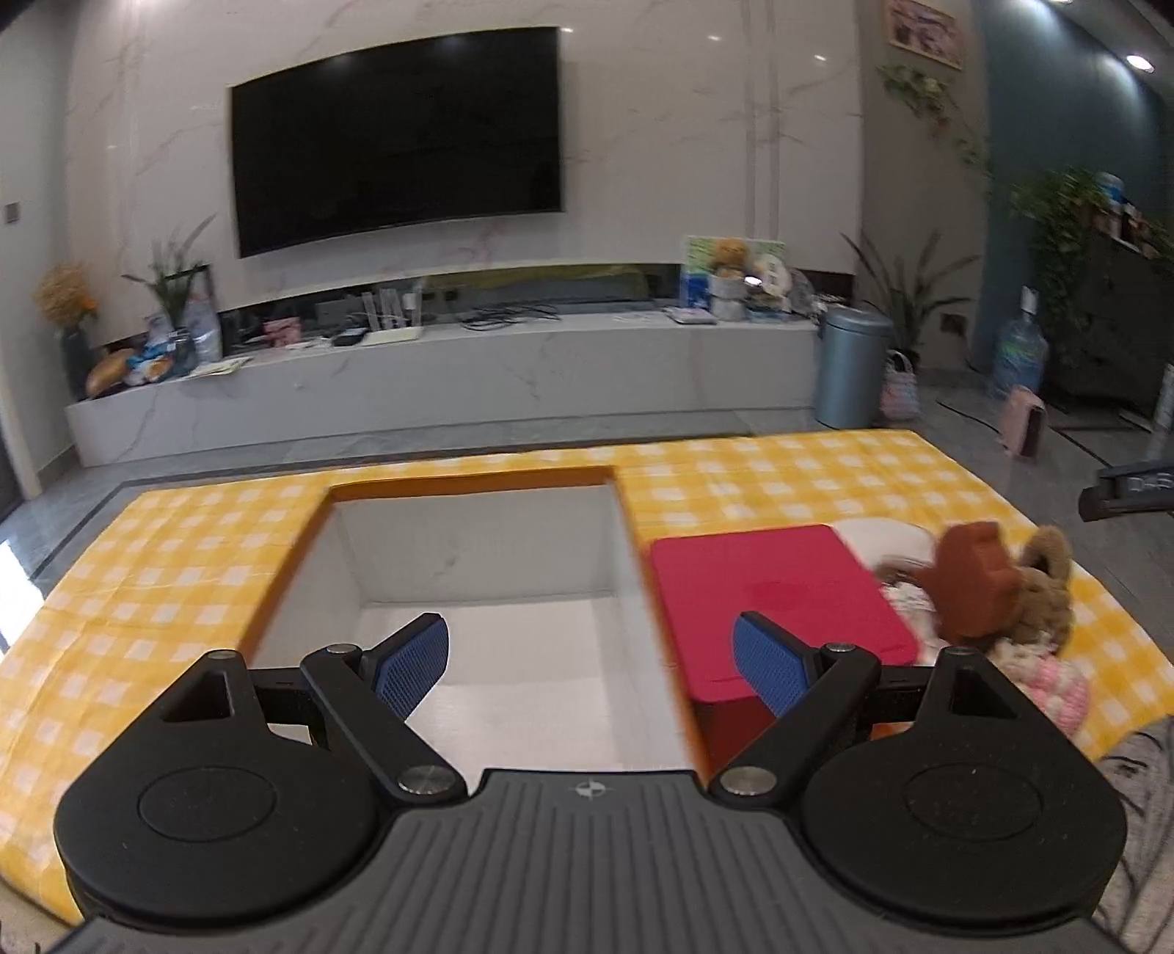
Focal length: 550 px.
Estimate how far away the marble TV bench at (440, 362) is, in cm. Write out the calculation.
Physical span ≈ 32.7 cm
Opposite edges: (438, 326), (445, 426)
Apparent span = √((445 − 438)² + (426 − 326)²) = 100 px
Distance from the camera = focal length × physical span / apparent span = 550 × 32.7 / 100 = 179.8 cm
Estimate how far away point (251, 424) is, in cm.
165.8
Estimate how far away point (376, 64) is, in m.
1.258
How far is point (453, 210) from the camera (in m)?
1.553
